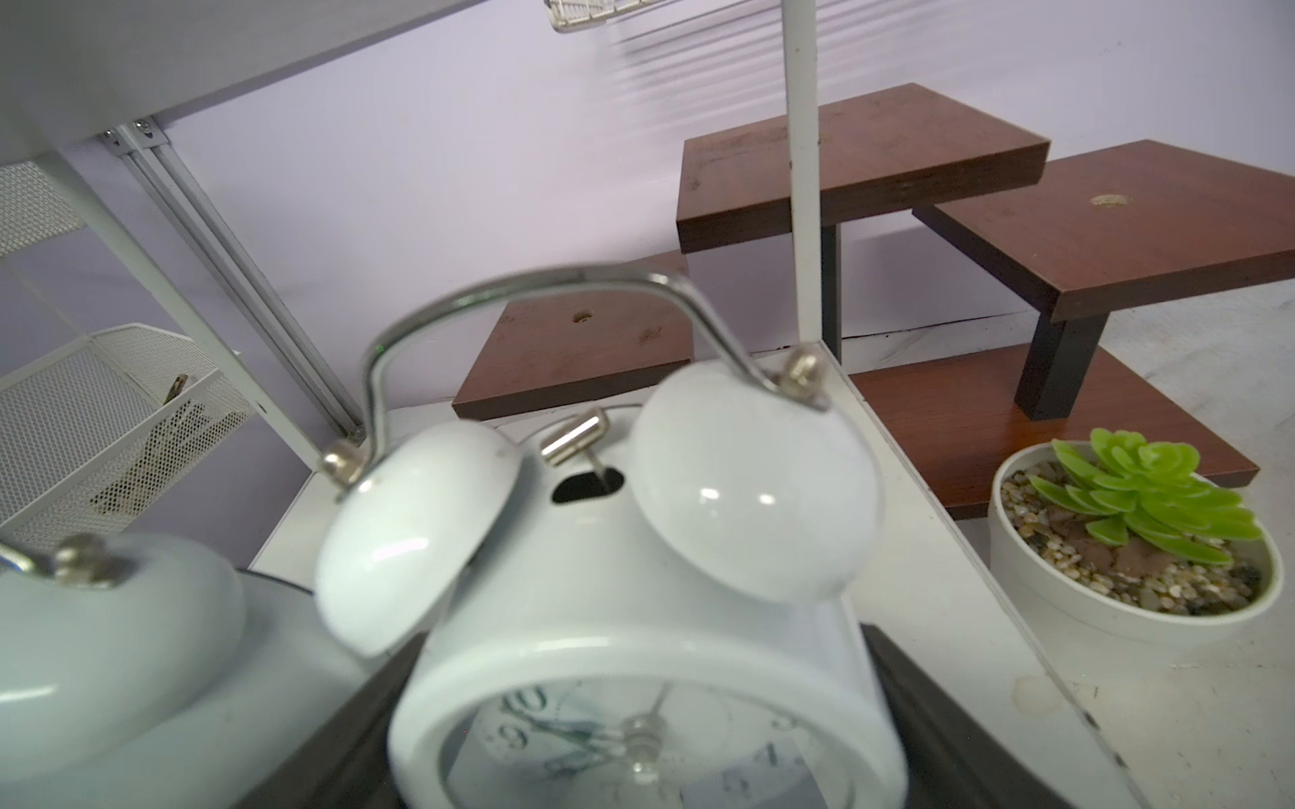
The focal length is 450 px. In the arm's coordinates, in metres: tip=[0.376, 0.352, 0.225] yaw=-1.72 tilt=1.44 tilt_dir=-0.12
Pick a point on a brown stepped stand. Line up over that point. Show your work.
Brown stepped stand: at (861, 160)
Going straight down, the gripper lands at: (687, 743)
Offset right in the picture: about 0.113 m
Offset up in the picture: about 0.181 m
Picture right, in the arm's axes = (cos(yaw), sin(yaw)) = (cos(-1.72), sin(-1.72)) = (-0.149, -0.989)
Picture up, in the arm's axes = (-sin(yaw), cos(yaw)) = (0.989, -0.149)
Move = offset right * picture right + offset up * picture up = 0.113 * (-0.149, -0.989) + 0.181 * (0.989, -0.149) = (0.162, -0.139) m
Goal = tip + move = (0.376, 0.352) + (0.162, -0.139) = (0.538, 0.213) m
Length of the move = sqrt(0.162^2 + (-0.139)^2) = 0.213 m
Lined up before moving (within 0.02 m)? 0.213 >= 0.02, so no
